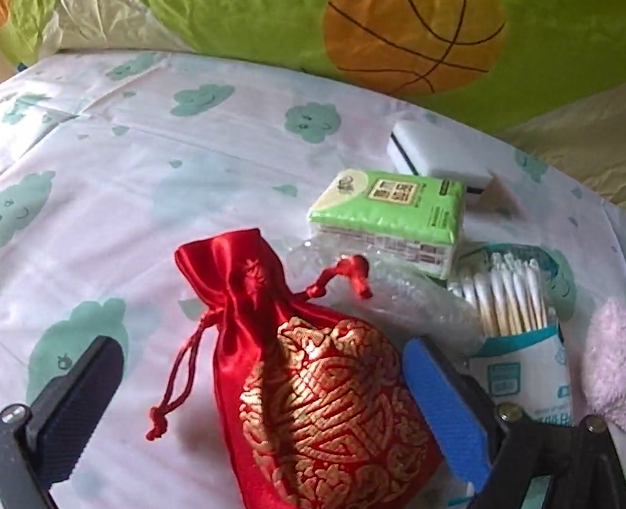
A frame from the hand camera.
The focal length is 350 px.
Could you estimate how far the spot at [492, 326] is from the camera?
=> 13.4 centimetres
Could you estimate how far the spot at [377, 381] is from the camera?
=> 9.7 centimetres
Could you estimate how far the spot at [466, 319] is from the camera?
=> 12.3 centimetres
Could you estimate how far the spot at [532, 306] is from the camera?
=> 13.5 centimetres
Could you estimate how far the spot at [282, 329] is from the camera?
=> 10.3 centimetres
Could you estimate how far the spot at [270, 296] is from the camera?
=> 10.9 centimetres
